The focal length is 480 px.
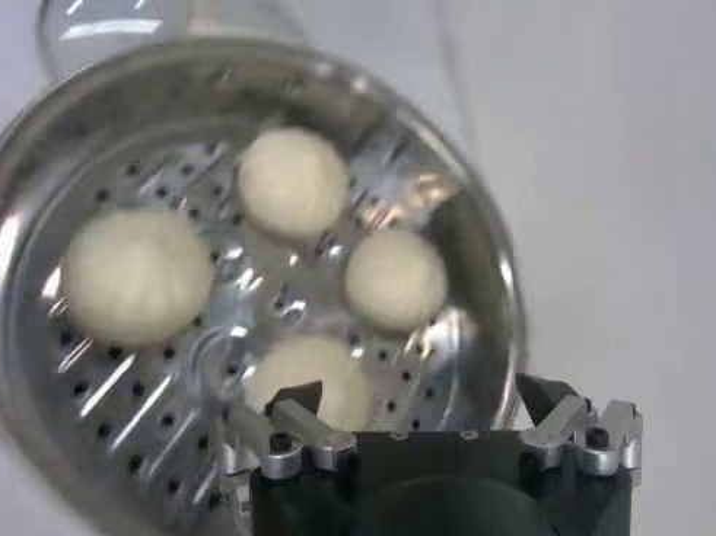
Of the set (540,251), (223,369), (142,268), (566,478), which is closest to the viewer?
(566,478)

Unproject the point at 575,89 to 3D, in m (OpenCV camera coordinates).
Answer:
(0.254, -0.209, 0.542)

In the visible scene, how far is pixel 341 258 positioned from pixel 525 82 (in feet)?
1.351

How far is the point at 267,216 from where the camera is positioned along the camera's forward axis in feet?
1.058

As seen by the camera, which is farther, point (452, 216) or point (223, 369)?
point (452, 216)

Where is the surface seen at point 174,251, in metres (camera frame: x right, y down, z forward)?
(-0.098, -0.009, 0.267)

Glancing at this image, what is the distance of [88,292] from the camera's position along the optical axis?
0.832 feet

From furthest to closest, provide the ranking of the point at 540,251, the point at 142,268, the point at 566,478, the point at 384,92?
the point at 540,251, the point at 384,92, the point at 142,268, the point at 566,478

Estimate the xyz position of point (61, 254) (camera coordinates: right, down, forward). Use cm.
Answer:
(-16.5, -0.8, 28.3)

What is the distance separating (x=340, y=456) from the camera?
150 millimetres

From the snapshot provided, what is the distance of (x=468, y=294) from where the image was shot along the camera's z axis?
0.344 meters

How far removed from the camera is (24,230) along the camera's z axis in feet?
0.856

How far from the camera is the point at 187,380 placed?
28.7cm

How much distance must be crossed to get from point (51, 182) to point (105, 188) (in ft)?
0.113

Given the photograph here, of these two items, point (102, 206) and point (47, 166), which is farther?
point (102, 206)

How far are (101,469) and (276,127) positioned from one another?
0.240 m

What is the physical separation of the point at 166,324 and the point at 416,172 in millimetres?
203

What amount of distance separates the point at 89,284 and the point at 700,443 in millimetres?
478

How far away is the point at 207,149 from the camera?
13.70 inches

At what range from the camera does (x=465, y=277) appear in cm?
34.8

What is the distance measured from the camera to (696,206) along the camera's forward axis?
1.377ft

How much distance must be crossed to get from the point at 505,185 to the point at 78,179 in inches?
19.12

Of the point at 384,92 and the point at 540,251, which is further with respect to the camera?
the point at 540,251
